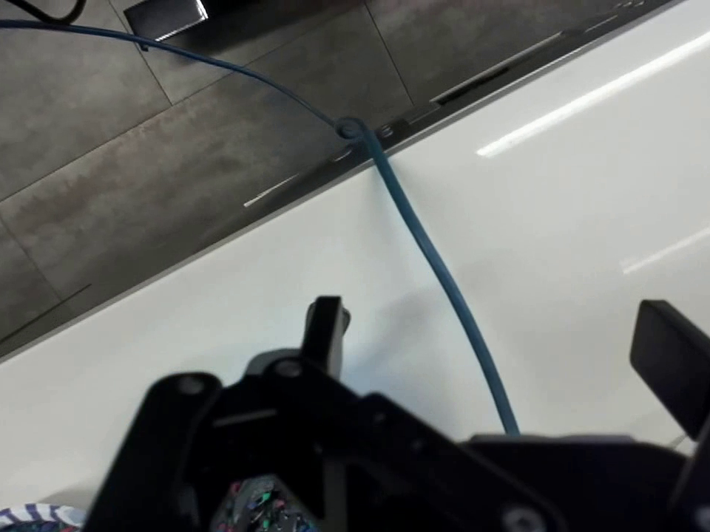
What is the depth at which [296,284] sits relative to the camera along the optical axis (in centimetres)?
38.0

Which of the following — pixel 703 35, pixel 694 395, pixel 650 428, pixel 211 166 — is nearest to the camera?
pixel 694 395

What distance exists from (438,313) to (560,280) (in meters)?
0.089

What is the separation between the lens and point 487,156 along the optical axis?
1.172ft

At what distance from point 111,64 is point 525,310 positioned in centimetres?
107.7

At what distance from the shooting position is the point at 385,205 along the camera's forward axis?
365mm

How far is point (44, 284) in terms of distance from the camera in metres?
1.270

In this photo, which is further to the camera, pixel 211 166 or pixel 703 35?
pixel 211 166

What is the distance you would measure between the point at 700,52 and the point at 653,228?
0.116 meters

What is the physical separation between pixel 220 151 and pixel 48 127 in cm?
35.3

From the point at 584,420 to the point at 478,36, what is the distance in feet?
3.101

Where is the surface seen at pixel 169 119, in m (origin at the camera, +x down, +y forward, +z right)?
(-0.311, 1.174, -0.390)

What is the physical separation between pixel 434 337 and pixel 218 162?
0.926 metres

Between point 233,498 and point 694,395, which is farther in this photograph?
point 233,498

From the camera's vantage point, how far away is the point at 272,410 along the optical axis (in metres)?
0.110

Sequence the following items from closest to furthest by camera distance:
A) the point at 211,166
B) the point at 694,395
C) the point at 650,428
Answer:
the point at 694,395
the point at 650,428
the point at 211,166

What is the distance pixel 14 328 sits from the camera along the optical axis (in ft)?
4.251

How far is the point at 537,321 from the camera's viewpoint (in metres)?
0.386

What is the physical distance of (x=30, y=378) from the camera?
1.305 ft

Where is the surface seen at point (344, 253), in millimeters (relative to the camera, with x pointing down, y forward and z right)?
(-8, 374, -7)

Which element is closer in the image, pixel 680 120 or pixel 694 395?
pixel 694 395

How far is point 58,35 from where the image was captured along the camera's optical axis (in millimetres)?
1130

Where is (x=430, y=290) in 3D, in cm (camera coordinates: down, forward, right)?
(1.7, 38.0, 5.3)
